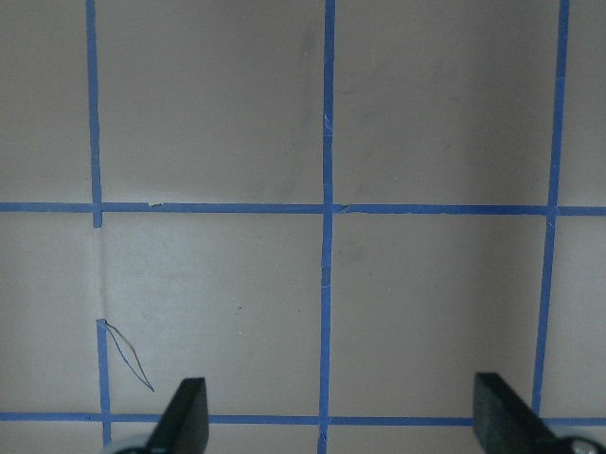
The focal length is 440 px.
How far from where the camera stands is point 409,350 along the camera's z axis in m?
0.486

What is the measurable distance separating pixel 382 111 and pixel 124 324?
36.0 cm

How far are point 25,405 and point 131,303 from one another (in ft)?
0.571

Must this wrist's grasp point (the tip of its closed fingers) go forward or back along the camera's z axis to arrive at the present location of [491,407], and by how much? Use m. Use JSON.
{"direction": "back", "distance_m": 0.030}

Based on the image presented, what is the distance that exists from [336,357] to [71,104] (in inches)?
15.34

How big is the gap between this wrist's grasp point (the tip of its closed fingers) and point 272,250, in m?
0.319

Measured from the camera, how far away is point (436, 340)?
0.485m

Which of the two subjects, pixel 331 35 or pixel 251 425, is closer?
pixel 331 35

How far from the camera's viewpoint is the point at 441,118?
45.7 centimetres

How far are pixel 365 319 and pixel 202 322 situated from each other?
0.178 metres

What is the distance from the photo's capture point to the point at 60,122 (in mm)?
458

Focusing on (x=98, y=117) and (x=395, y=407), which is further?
(x=395, y=407)

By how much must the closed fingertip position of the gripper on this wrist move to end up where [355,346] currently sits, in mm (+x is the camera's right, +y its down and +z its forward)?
(44, 74, 325)

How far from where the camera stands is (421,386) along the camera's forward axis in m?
0.491

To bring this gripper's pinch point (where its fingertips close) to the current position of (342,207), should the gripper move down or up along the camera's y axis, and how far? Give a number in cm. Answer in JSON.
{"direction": "up", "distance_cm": 7.8}

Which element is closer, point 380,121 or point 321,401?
point 380,121

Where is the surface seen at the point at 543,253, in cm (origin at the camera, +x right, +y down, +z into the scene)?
(25.7, 2.8, 47.3)

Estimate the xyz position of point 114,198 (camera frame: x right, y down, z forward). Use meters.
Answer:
(-0.202, -0.031, 0.467)

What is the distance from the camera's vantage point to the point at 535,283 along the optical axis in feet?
1.564

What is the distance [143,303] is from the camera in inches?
18.91

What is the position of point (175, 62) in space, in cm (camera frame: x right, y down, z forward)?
(-13.2, -16.8, 45.1)

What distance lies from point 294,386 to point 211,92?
12.99 inches

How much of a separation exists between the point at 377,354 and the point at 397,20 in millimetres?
353

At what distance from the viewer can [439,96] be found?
45.4 cm

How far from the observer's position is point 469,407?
0.493m
